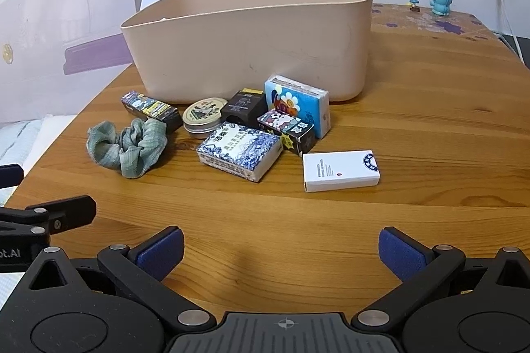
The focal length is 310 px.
- With 12 o'clock as straight ahead, which is closer to the direction of the blue figurine for a viewer in front of the camera looking back at it: 9 o'clock or 3 o'clock?
- 9 o'clock
- In image pixel coordinates, with x growing rightward, does the green checked scrunchie have a smaller x value than the blue tissue pack?
- yes
- If the blue tissue pack and the blue figurine traded places, would the blue tissue pack end up to the left or right of the blue figurine?
- right
